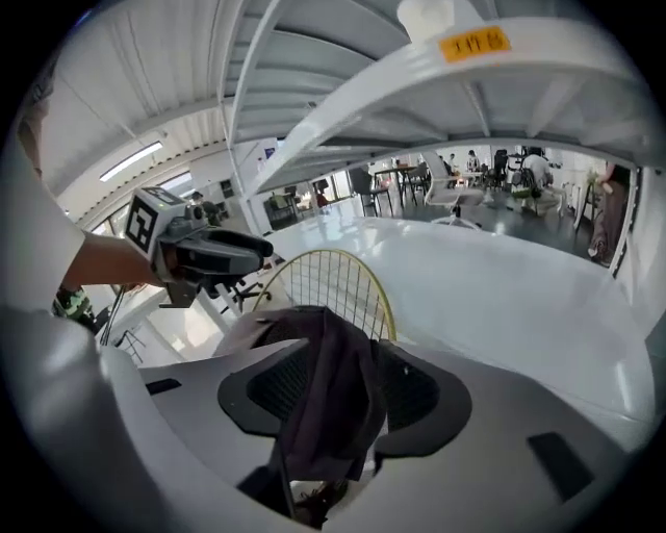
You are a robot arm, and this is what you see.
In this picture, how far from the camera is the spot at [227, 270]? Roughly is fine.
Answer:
150 millimeters.
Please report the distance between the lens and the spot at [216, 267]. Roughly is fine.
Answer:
144 millimeters.
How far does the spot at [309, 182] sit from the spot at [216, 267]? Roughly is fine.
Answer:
1356 millimeters.
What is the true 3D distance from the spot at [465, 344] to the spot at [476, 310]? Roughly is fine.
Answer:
90 millimeters.
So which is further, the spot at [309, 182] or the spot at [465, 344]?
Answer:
The spot at [309, 182].
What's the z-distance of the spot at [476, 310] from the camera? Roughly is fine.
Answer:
263 millimeters.
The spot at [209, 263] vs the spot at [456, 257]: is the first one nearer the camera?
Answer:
Yes.
